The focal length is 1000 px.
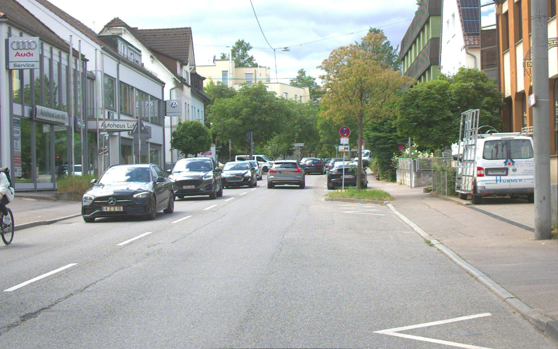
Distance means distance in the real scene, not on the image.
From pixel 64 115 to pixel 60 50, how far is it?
2.99 metres

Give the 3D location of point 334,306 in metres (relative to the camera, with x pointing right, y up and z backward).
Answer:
(0.59, -1.38, -10.18)

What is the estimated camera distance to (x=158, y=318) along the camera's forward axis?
9459 millimetres

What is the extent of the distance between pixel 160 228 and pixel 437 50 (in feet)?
135

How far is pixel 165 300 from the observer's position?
10.5 m

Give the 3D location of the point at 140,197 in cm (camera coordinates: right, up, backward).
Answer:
(-347, -67, -2534)

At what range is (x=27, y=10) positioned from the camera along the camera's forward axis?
44.6m

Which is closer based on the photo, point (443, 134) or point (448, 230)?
point (448, 230)

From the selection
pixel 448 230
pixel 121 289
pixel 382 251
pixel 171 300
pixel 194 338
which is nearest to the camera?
pixel 194 338

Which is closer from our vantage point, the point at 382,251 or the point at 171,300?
the point at 171,300

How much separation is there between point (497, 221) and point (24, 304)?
45.9 ft

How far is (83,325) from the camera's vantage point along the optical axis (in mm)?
9034

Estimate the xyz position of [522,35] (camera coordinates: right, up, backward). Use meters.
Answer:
(8.64, 4.75, -35.12)

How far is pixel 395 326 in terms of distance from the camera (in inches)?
356

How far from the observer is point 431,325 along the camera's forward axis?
902 centimetres

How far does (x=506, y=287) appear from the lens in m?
11.6

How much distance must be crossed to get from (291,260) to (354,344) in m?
6.73

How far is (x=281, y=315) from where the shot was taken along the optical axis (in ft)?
31.8

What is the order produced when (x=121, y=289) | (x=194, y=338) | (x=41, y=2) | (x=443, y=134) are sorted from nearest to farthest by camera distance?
1. (x=194, y=338)
2. (x=121, y=289)
3. (x=443, y=134)
4. (x=41, y=2)

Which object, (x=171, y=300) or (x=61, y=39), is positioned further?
(x=61, y=39)

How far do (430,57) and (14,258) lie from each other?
171 ft

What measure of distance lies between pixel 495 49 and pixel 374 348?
32.1 m

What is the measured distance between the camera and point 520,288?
37.8 ft
